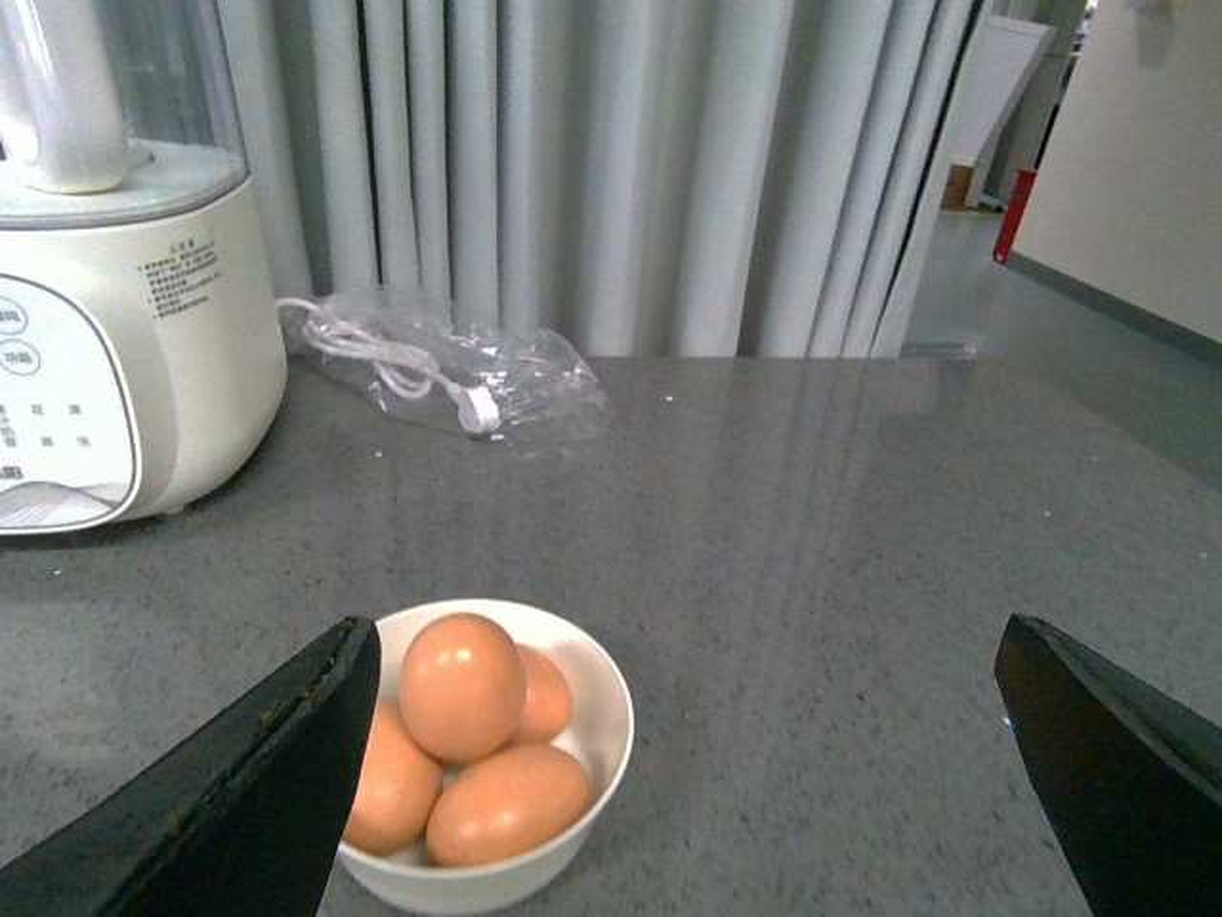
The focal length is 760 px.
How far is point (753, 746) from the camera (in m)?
0.323
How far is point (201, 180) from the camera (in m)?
0.388
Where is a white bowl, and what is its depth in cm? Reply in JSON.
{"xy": [600, 730], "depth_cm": 28.3}
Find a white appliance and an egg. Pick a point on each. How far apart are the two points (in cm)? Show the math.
White appliance: at (142, 348), depth ≈ 35.2 cm
Egg: at (524, 793), depth ≈ 24.5 cm
Difference across the image ≈ 25.0 cm
Depth difference = 35.2 − 24.5 = 10.7 cm
Straight-line distance = √(difference across the image² + depth difference²) = √(25.0² + 10.7²) = 27.2 cm
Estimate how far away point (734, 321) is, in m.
0.699
